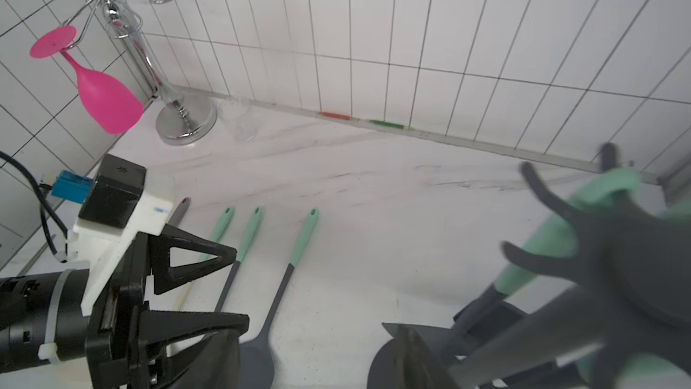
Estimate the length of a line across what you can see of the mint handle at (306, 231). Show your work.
Actual size ≈ 10.7 cm
Edges: (292, 265), (316, 208)
Apparent size = √((316 − 292)² + (265 − 208)²) = 62 px
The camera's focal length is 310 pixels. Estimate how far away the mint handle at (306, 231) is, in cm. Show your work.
Distance = focal length × actual size / apparent size = 310 × 10.7 / 62 = 53.5 cm
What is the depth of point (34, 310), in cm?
20.9
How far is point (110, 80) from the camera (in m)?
0.568
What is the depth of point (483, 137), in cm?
64.4
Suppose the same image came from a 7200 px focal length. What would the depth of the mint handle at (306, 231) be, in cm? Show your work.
Distance = focal length × actual size / apparent size = 7200 × 10.7 / 62 = 1242.6 cm
